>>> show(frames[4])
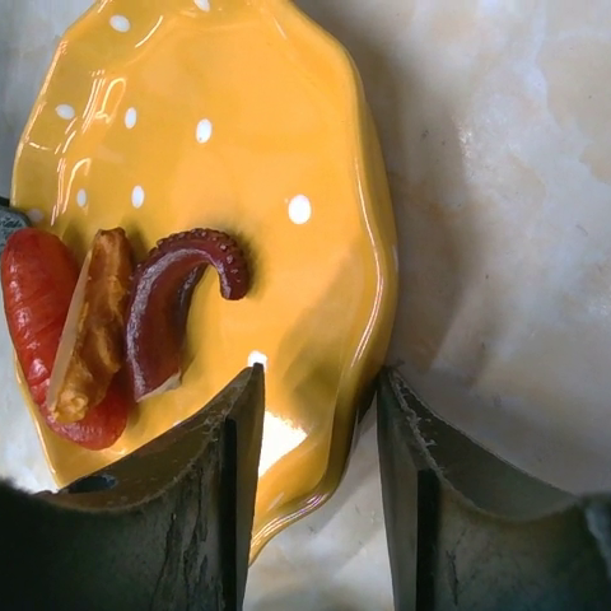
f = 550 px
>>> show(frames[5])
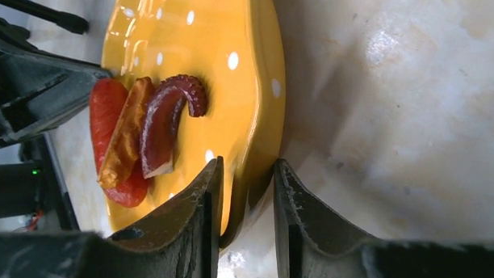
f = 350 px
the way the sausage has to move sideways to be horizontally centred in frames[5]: right.
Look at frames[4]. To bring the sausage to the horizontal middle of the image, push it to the right.
